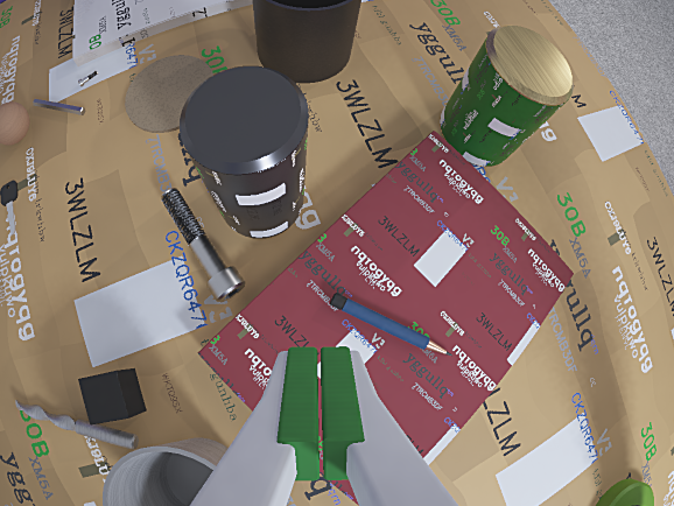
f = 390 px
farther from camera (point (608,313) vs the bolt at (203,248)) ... Point (608,313)
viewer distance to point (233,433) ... 0.253 meters
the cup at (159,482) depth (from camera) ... 0.223 meters
